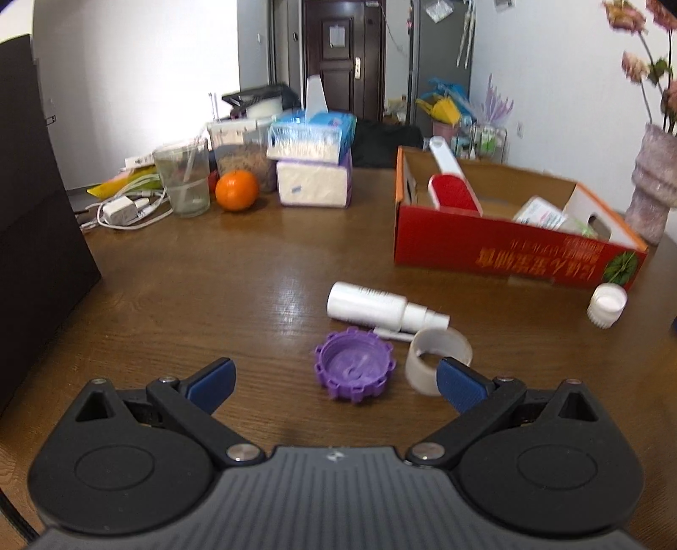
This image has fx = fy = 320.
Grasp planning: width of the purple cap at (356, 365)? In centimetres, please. 5.1 cm wide.
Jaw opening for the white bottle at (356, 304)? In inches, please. Looks like 1.1 in.
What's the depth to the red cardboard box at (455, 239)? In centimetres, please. It's roughly 29.2 cm from the lens.
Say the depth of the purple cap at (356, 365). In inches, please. 8.1 in from the camera.
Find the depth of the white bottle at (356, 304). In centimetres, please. Close to 24.3 cm.
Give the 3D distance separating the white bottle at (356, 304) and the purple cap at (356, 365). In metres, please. Roughly 0.053 m in a straight line.
